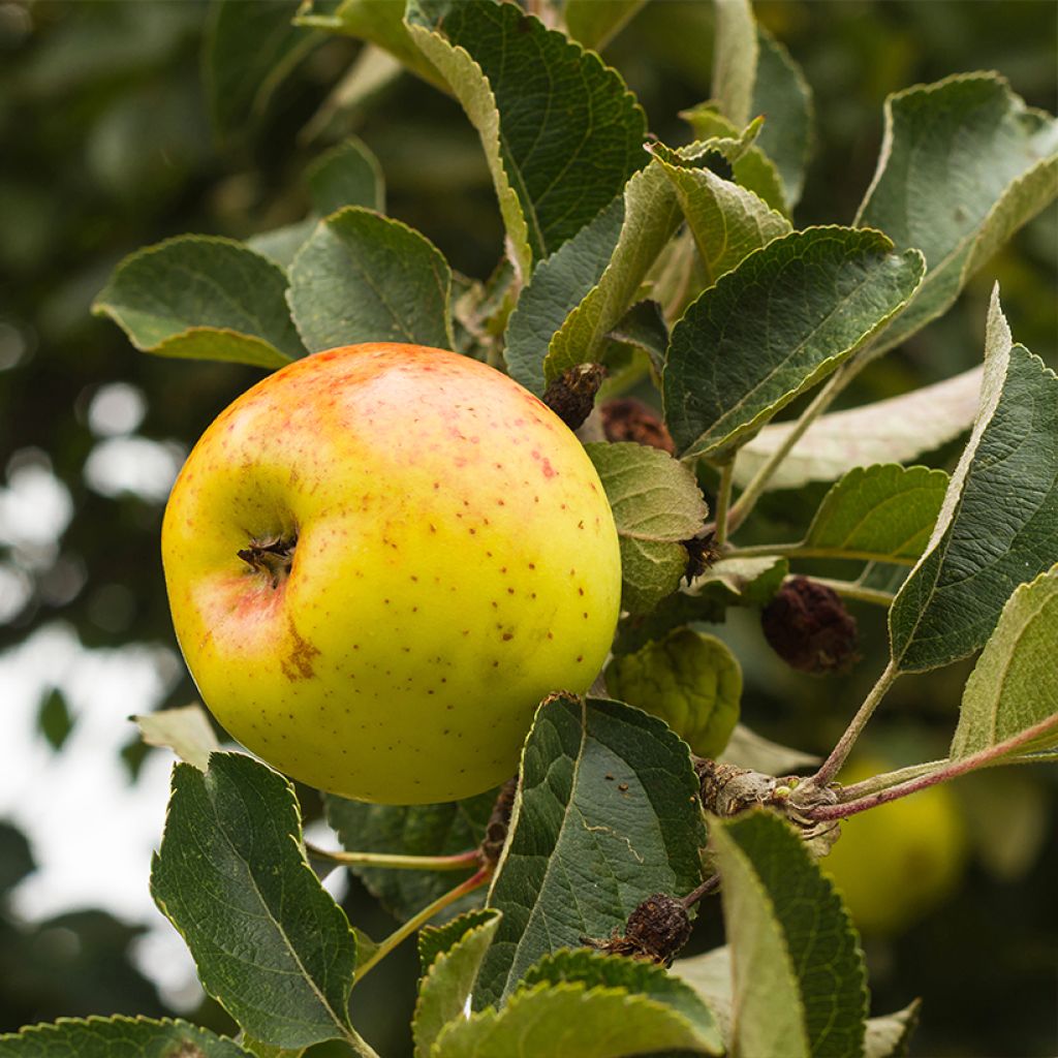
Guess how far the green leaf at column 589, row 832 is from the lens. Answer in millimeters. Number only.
317

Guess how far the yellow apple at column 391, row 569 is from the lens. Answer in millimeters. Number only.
299

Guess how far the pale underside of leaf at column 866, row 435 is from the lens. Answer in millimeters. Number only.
440

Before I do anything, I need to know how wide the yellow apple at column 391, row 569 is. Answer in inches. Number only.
2.7

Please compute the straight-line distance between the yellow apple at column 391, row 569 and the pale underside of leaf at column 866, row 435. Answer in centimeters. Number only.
16.9

